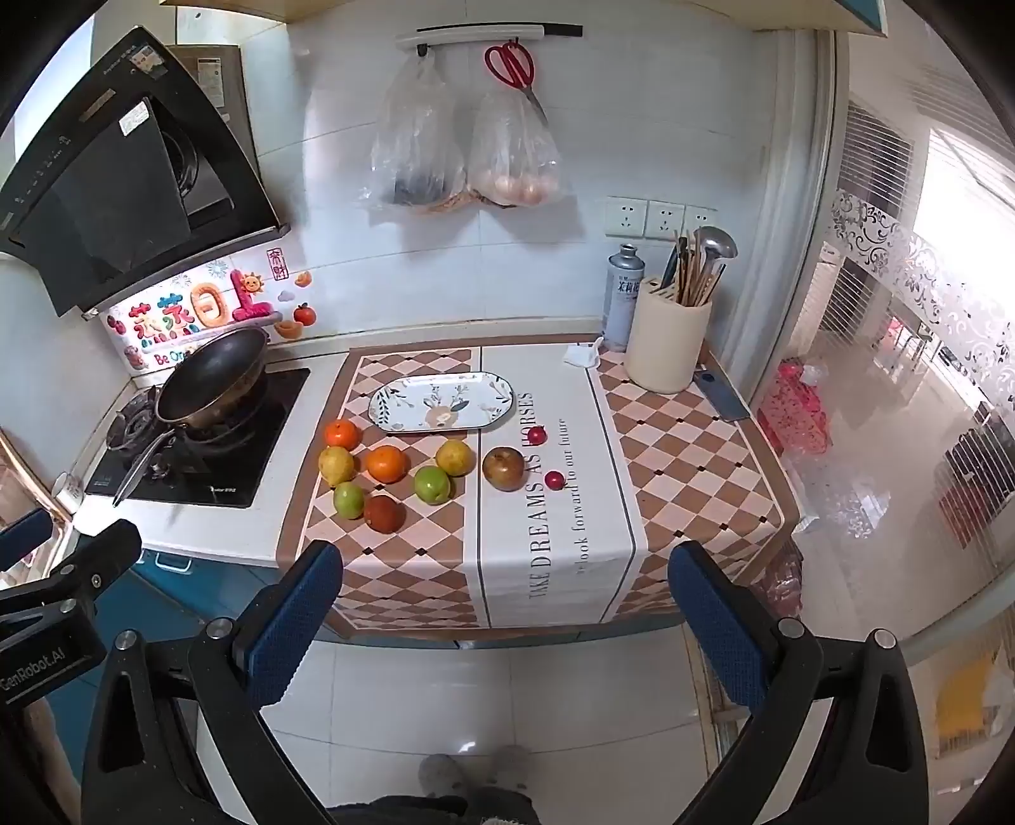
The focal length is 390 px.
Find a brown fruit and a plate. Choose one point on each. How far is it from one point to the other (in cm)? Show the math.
Brown fruit: pixel (502, 465), depth ≈ 58.8 cm
Plate: pixel (456, 399), depth ≈ 76.0 cm
Gap in the image plane ≈ 14.5 cm
Depth gap = 76.0 − 58.8 = 17.2 cm
Distance = √(gap in the image plane² + depth gap²) = √(14.5² + 17.2²) = 22.5 cm
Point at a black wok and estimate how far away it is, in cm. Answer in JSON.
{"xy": [213, 379], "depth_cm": 74.4}
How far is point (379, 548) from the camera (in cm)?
54.5
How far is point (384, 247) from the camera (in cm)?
74.6
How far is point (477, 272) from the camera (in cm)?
80.8
